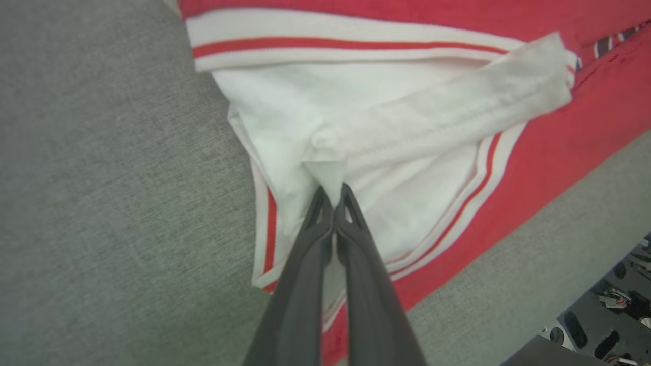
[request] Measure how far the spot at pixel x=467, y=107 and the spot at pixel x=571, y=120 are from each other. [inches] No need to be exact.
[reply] In the real scene, the spot at pixel x=467, y=107 and the spot at pixel x=571, y=120 are separated by 3 inches, point to point.
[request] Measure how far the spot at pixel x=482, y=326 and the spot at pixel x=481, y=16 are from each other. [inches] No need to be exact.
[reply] In the real scene, the spot at pixel x=482, y=326 and the spot at pixel x=481, y=16 are separated by 6 inches, point to point.
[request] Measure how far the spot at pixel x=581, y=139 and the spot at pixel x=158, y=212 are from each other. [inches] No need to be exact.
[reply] In the real scene, the spot at pixel x=581, y=139 and the spot at pixel x=158, y=212 are separated by 8 inches, point to point.
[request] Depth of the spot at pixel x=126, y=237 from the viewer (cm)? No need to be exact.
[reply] Looking through the camera, the spot at pixel x=126, y=237 is about 10 centimetres away.
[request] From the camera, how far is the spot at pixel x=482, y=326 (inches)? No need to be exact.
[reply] In this image, the depth of the spot at pixel x=482, y=326 is roughly 5 inches.
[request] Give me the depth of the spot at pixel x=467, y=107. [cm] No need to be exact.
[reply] From the viewpoint of this photo, the spot at pixel x=467, y=107 is 12 centimetres away.
